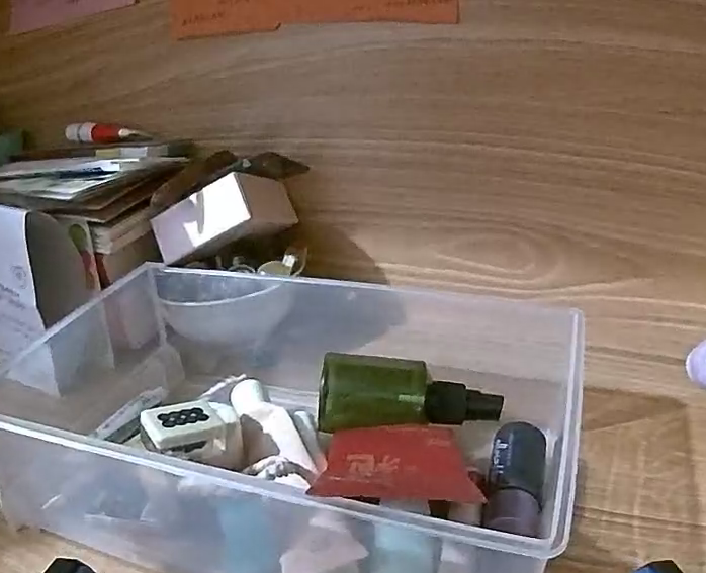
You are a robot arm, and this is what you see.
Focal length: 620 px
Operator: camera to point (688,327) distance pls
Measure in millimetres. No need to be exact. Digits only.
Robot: 371
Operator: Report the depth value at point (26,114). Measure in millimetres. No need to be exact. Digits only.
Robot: 502
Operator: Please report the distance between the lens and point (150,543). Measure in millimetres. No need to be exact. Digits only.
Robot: 230
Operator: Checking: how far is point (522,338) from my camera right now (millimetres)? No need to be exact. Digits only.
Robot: 304
